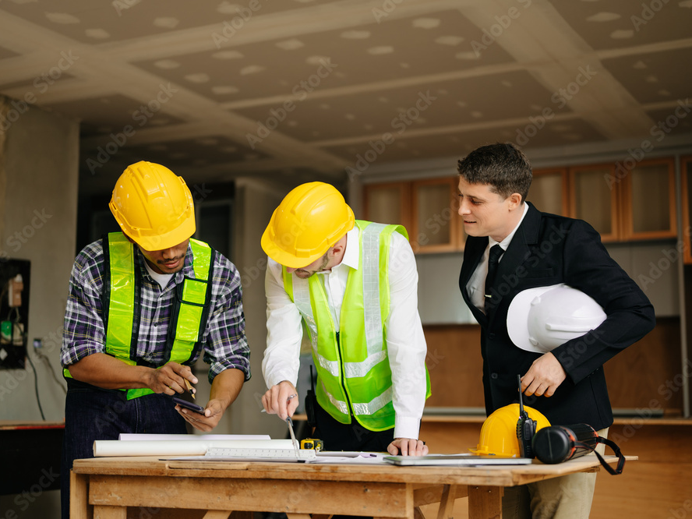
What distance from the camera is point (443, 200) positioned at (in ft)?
21.0

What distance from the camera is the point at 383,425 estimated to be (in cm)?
222

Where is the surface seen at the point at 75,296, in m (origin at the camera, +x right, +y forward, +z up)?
(-0.81, 2.25, -0.11)

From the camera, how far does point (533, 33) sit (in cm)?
391

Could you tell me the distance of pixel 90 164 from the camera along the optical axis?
636 cm

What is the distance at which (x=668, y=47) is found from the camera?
4057mm

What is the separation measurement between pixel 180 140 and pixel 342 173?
64.0 inches

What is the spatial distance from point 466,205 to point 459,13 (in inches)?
73.4

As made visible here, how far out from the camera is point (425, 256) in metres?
6.54

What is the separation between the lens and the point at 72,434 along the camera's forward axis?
2234mm

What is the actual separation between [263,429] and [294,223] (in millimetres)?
5606

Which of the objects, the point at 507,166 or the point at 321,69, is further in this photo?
the point at 321,69

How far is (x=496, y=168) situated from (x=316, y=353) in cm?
75

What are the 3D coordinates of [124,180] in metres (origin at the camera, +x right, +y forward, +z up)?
(-0.68, 2.31, 0.24)

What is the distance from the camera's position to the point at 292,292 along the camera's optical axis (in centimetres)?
225

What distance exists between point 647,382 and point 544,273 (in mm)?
4441

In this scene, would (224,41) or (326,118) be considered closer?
(224,41)

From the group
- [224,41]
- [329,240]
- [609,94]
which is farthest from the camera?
[609,94]

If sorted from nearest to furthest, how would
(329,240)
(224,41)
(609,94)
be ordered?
(329,240) < (224,41) < (609,94)

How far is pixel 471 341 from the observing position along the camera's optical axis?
6.57m

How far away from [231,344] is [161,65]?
2.35 m

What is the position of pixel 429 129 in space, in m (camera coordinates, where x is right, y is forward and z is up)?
(0.61, 5.49, 0.95)

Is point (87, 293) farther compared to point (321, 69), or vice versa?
point (321, 69)
